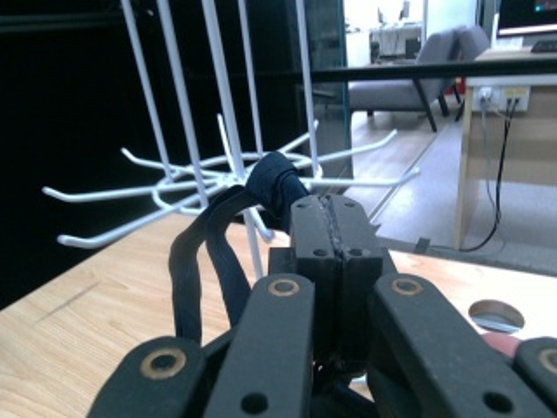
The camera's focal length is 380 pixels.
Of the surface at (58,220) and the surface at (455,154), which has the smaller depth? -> The surface at (58,220)
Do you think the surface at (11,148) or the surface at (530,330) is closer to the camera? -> The surface at (530,330)
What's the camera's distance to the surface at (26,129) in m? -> About 1.066 m
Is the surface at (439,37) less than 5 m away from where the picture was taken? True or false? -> True
